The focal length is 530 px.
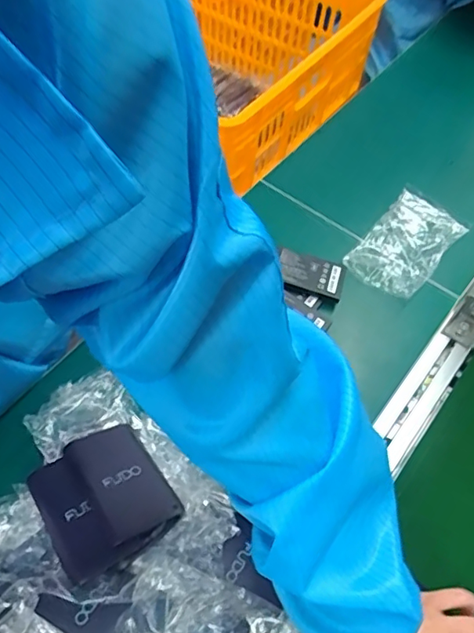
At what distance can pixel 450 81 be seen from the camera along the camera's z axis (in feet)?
2.910

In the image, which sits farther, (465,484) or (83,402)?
(465,484)

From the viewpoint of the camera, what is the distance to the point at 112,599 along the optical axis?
40.5 centimetres

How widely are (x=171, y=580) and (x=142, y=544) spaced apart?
0.121 ft

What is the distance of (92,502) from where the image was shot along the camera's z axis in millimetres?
460

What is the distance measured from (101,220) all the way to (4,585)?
1.211 ft

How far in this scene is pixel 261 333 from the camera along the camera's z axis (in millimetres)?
269

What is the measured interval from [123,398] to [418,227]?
16.60 inches

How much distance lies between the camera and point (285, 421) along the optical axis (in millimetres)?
320

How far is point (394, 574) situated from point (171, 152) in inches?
12.37

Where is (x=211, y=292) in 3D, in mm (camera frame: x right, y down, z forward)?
(-12, -12, 260)

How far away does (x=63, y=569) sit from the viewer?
430 millimetres

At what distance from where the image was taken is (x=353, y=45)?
0.975 metres

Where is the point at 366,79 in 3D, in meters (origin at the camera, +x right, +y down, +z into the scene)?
(0.267, -0.489, 1.121)

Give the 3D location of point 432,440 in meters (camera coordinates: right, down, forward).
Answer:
(0.361, 0.230, 0.988)

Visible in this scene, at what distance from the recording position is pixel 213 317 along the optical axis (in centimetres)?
26.6

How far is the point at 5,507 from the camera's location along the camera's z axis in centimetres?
47.3

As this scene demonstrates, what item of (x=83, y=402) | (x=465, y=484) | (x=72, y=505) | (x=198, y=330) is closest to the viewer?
(x=198, y=330)

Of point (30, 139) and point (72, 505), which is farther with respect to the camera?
point (72, 505)

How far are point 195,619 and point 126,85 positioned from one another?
1.325 feet

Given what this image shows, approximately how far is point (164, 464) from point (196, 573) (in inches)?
3.99

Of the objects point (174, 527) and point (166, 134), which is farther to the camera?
point (174, 527)

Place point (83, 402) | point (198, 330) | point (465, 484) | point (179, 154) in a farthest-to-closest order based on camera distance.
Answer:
point (465, 484)
point (83, 402)
point (198, 330)
point (179, 154)
